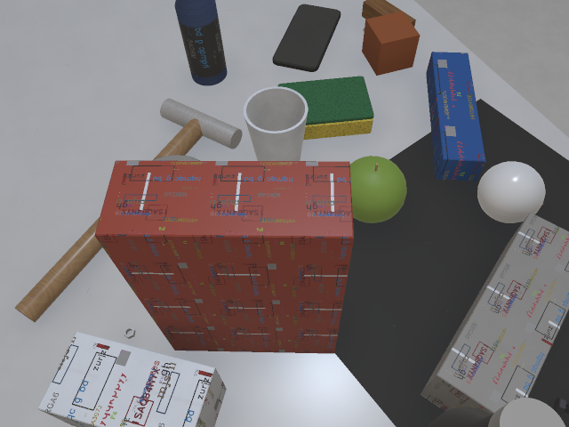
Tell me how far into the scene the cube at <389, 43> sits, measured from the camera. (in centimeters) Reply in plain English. I'd say 64.5 cm.
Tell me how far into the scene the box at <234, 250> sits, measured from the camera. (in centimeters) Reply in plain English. I'd say 30.8 cm.
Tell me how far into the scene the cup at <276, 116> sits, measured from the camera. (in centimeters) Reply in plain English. I'd say 57.3 cm.
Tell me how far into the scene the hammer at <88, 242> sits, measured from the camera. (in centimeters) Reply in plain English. I'd say 52.6 cm.
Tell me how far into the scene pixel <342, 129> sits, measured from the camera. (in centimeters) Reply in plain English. I'd say 61.6 cm.
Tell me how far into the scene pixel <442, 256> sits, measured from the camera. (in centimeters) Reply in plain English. I'd say 53.0 cm.
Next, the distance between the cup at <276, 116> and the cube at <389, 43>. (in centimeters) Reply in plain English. The distance is about 19.7 cm.
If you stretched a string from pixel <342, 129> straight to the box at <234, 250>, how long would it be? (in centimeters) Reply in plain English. It comes to 34.9 cm.
